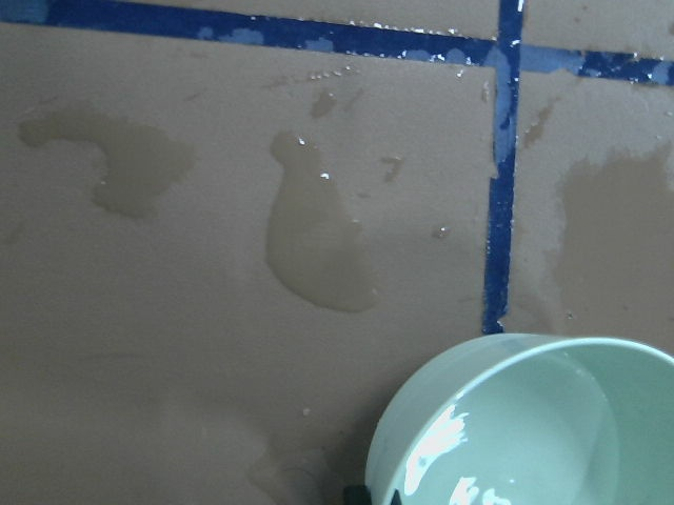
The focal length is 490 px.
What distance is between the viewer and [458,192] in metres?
0.18

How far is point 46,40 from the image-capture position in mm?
151

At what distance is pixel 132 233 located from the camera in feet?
0.53

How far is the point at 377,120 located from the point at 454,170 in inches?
1.35

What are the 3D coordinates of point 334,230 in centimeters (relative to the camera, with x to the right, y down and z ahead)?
(-0.1, -0.9, 17.4)

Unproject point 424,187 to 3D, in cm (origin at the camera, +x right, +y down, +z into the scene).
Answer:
(3.2, -2.5, 17.9)

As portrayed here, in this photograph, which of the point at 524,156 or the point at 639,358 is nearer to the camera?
the point at 639,358

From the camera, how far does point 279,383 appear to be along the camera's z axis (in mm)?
175

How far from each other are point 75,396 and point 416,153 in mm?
144

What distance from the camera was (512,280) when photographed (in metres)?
0.19

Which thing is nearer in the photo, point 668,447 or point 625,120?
point 668,447

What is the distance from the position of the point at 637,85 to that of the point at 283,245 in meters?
0.15

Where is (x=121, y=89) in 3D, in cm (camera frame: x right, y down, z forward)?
(-6.9, -5.3, 15.6)

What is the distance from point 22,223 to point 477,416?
169 mm

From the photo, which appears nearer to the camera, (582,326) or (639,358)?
(639,358)

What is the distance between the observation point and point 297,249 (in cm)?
17.2

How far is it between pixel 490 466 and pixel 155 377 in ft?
0.42

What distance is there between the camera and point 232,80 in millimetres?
163

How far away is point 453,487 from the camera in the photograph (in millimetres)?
182

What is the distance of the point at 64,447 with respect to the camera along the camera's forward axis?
0.16 meters

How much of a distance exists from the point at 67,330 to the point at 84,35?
0.09 metres
